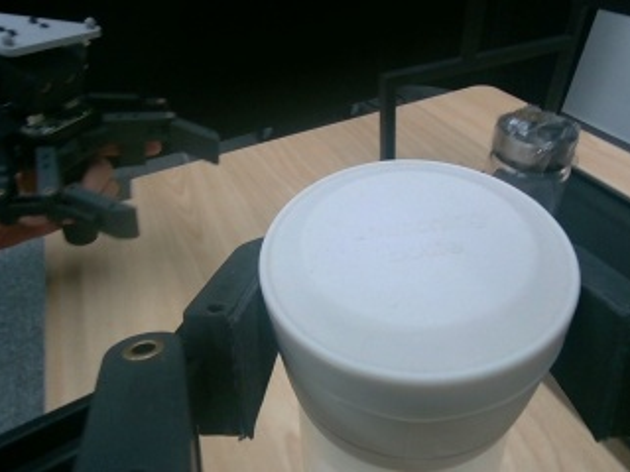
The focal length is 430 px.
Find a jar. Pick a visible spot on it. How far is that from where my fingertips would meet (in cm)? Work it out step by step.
Where the fingertips would meet: at (401, 261), depth ≈ 11.2 cm
Jar: at (420, 256), depth ≈ 7.6 cm
Ahead = object depth − fingertip depth = 7.6 − 11.2 = -3.6 cm
Right of the fingertips ≈ 0.0 cm
Down from the fingertips ≈ -0.3 cm
Distance = √(ahead² + right² + down²) = √((-3.6)² + 0.0² + (-0.3)²) = 3.6 cm
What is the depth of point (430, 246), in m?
0.077
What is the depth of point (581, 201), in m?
0.447
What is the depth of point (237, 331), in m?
0.070
